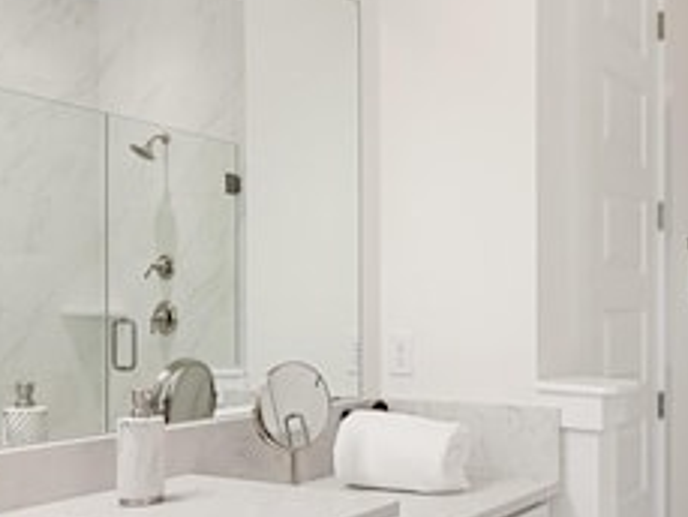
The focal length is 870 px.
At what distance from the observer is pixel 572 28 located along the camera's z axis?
2.27 m

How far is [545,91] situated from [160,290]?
3.28 feet

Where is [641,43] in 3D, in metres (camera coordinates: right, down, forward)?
(0.96, -0.70, 2.70)

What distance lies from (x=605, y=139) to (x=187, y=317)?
4.14 feet

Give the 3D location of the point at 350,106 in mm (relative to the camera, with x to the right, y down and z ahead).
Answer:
(34, -386, 2316)

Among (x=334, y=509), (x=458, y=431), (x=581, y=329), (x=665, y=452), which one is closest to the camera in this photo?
(x=334, y=509)

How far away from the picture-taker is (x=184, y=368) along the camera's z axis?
191 centimetres

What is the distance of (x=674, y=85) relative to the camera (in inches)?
112

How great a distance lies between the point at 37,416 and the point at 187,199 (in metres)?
0.53

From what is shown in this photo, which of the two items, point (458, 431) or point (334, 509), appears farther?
point (458, 431)

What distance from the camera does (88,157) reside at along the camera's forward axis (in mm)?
1773

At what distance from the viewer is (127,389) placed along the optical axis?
182cm

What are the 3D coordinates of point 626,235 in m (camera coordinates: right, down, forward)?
(0.87, -0.07, 2.56)

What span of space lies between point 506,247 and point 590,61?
2.15 ft

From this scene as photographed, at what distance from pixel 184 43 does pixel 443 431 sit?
97 cm

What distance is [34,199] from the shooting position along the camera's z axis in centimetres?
169

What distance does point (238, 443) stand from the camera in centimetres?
199

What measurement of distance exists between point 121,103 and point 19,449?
658 mm

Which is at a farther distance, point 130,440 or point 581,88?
point 581,88

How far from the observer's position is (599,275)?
7.82ft

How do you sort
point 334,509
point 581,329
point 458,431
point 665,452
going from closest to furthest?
point 334,509
point 458,431
point 581,329
point 665,452

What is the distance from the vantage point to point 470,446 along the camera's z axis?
1.99m
